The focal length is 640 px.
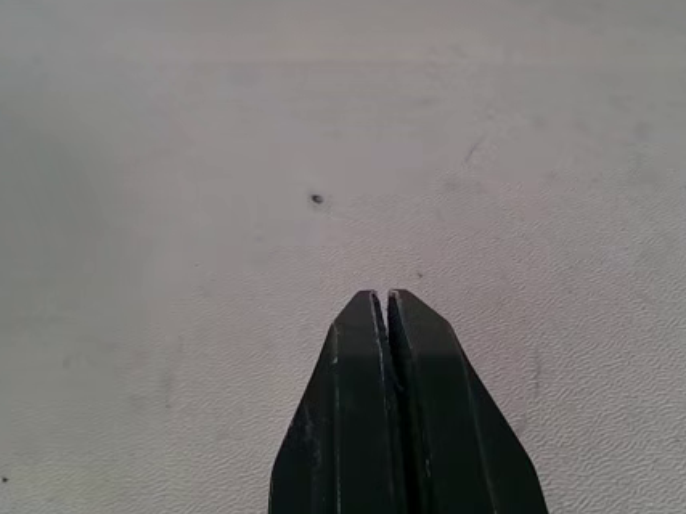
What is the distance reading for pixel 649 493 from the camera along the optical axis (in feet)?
0.419

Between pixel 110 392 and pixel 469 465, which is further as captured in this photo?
pixel 110 392

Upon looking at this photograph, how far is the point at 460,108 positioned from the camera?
188mm

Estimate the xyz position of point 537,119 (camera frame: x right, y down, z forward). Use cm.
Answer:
(5.6, -4.0, 18.5)

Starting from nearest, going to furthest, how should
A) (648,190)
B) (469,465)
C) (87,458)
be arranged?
(469,465)
(87,458)
(648,190)

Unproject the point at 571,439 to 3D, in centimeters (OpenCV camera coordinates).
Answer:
(4.6, 3.7, 13.3)

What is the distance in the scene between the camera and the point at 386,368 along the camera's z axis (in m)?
0.079

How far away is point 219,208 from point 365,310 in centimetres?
8.7

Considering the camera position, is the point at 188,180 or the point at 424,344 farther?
the point at 188,180

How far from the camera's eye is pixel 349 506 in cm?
6.4

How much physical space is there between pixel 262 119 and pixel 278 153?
0.050 feet

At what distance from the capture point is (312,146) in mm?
180

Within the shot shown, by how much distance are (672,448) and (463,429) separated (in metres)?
0.083

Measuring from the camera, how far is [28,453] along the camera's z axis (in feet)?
0.433

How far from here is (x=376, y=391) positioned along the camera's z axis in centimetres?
7.5

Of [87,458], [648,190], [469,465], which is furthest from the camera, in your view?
[648,190]

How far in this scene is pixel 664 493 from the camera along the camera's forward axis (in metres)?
0.128

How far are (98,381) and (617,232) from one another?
0.428 feet

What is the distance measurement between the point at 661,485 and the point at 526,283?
0.050 meters

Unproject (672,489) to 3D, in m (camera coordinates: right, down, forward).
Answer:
(0.064, 0.045, 0.128)

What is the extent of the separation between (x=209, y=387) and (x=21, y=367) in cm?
4.5

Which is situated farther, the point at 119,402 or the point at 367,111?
the point at 367,111

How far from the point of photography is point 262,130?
184 millimetres
